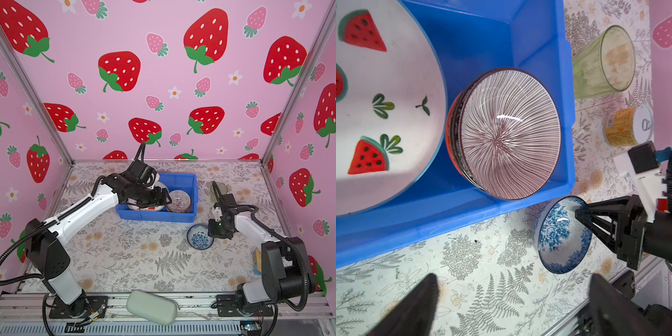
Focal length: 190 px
Your fingertips get to the striped bowl at pixel (506, 136) if you move the hand 7mm to the left, 30mm up and 145mm forward.
The camera sees the watermelon plate at pixel (340, 101) at a depth of 172mm.
To be in line with the watermelon plate at pixel (340, 101), the fingertips should slide 156mm to the left.
